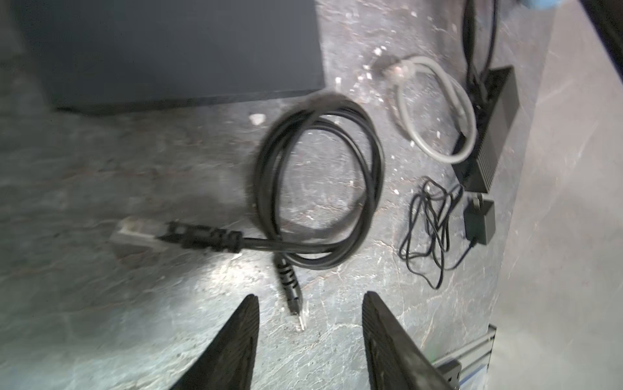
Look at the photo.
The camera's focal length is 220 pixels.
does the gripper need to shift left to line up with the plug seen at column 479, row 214 No
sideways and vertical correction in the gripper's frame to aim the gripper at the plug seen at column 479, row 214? Right by 23.2 cm, down by 7.8 cm
